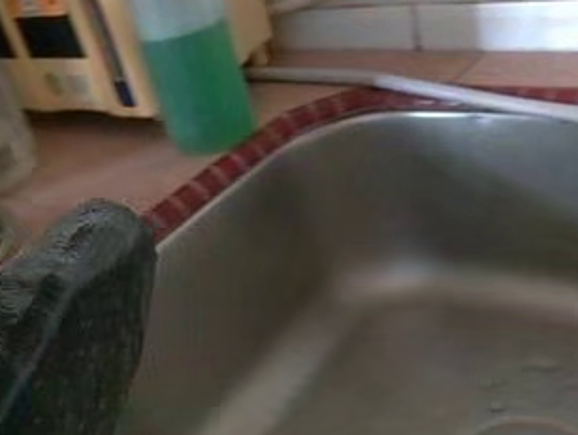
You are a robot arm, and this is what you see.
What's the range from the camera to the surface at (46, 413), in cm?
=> 6.9cm or so.
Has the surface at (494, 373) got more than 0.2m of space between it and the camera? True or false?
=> true
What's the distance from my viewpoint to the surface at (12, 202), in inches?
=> Maybe 20.1in.
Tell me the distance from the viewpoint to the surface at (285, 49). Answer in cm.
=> It's 64.4cm away.
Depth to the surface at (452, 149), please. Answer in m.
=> Roughly 0.498m from the viewpoint.
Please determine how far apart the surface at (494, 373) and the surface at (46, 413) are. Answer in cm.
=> I get 45.2cm.
